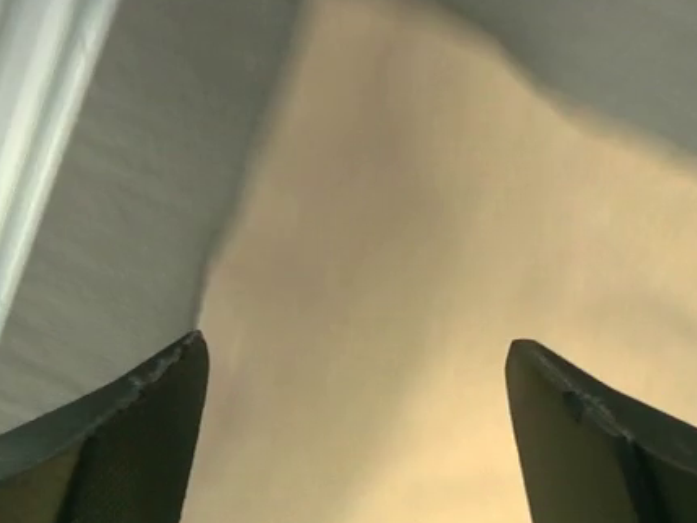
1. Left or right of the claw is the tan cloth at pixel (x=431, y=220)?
right
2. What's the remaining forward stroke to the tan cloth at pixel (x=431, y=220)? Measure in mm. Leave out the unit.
64
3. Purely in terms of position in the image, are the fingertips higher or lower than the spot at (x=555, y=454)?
higher
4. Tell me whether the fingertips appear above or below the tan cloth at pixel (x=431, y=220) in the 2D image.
below
